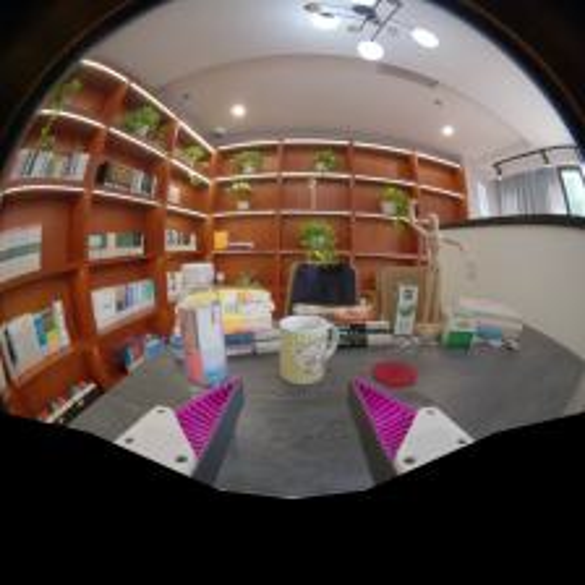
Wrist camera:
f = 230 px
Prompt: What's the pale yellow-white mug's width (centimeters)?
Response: 8.1 cm

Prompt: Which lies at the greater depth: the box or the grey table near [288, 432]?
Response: The box

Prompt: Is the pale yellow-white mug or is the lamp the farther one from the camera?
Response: The lamp

